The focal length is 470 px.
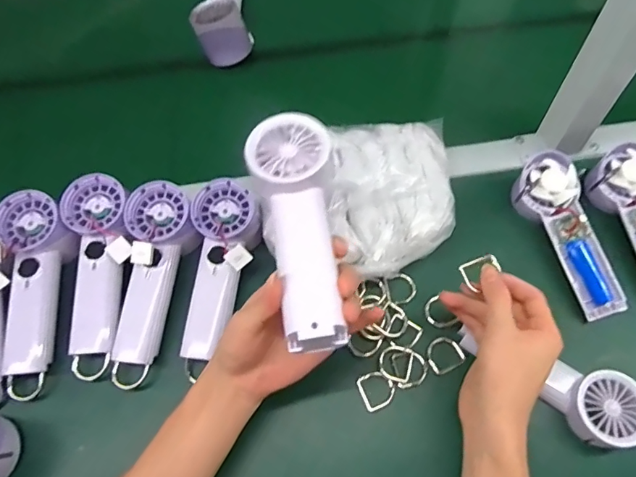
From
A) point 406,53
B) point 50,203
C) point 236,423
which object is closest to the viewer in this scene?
point 236,423

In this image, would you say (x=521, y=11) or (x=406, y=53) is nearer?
(x=406, y=53)

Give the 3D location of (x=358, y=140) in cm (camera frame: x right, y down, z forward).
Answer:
(4.6, -10.9, 52.4)

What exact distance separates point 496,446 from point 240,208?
0.308 m

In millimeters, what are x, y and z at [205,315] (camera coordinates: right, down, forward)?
(-106, 73, 456)

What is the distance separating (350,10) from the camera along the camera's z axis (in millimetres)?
876

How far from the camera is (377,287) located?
18.95 inches

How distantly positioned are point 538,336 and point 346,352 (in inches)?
7.04

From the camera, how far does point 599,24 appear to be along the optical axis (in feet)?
1.378

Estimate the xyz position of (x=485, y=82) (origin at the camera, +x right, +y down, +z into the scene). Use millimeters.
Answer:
(252, -233, 697)

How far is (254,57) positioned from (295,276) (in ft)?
1.453

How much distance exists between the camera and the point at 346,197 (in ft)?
1.567

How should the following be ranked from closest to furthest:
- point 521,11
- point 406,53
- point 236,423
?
point 236,423, point 406,53, point 521,11

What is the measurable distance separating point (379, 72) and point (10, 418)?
0.606m

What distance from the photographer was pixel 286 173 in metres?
0.349

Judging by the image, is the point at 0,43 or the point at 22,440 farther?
the point at 0,43

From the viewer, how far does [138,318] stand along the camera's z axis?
0.461 metres

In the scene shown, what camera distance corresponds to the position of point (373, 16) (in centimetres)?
89.2

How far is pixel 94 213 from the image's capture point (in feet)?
1.591

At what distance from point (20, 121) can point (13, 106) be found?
0.166 ft

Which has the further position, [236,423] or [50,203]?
[50,203]

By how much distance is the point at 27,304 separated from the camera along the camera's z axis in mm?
460

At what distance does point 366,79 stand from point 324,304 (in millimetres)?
481
